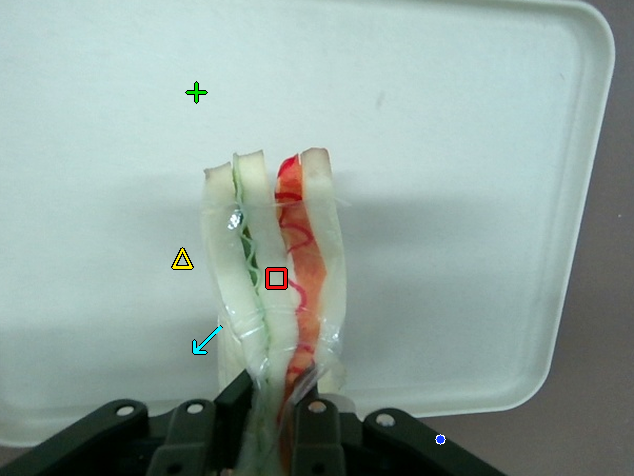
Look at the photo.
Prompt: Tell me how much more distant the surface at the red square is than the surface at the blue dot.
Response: approx. 1.7 in

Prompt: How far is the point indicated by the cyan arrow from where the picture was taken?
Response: approx. 10.0 in

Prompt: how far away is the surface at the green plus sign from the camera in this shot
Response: approx. 8.6 in

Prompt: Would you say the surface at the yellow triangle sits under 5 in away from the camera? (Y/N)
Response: N

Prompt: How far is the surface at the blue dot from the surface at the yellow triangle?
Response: approx. 7.1 in

